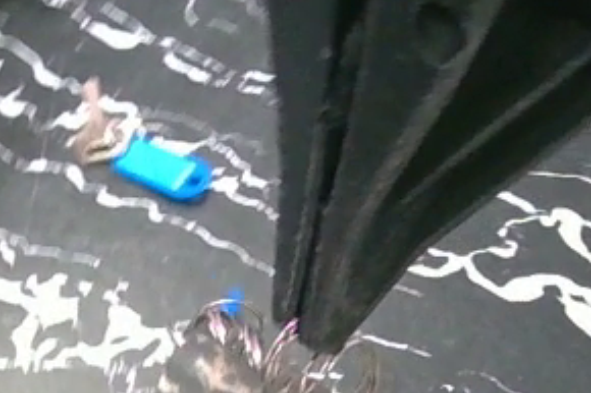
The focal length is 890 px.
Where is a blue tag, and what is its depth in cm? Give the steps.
Position in the image: (174, 174)
Edge pixels: (123, 153), (207, 188)
Apparent size = sqrt((207 - 123)^2 + (188 - 153)^2) = 91 px
Actual size: about 4.2 cm
Depth = focal length * actual size / apparent size = 890 * 4.2 / 91 = 41.1 cm
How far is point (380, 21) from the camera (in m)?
0.125
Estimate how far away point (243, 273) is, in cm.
37.3
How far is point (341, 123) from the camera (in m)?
0.146
